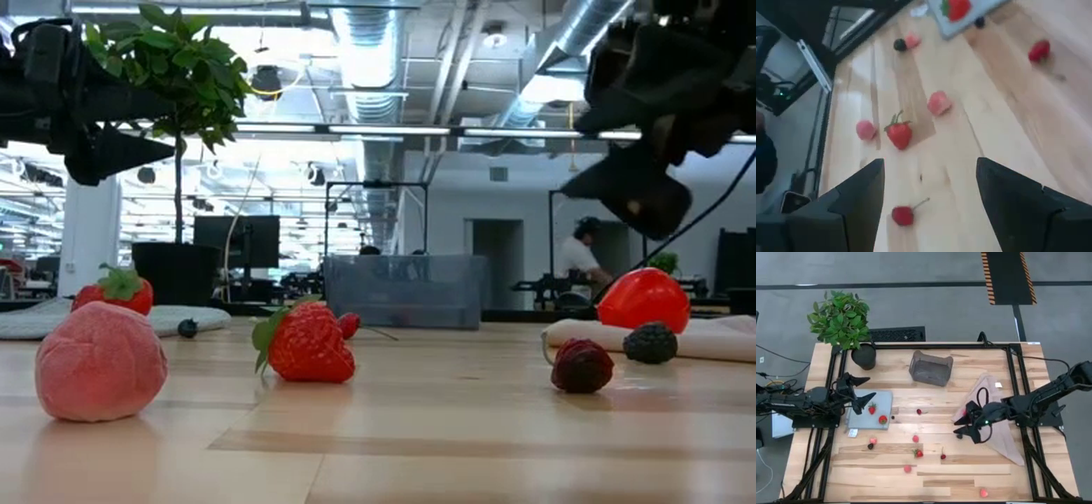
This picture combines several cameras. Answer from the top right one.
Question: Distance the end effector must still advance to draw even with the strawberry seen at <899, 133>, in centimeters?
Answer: Measured along the approach axis, the fingertips are short of the strawberry seen at <899, 133> by 17.5 centimeters.

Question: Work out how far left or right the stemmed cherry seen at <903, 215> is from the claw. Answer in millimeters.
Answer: Compared with the fingertips, the stemmed cherry seen at <903, 215> sits off to the side by 17 millimeters left.

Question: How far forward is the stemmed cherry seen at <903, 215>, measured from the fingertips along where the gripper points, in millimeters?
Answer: Ignoring sideways offset, the stemmed cherry seen at <903, 215> is ahead of the fingertips along the approach axis by 96 millimeters.

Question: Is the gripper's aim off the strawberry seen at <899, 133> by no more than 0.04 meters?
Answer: nope

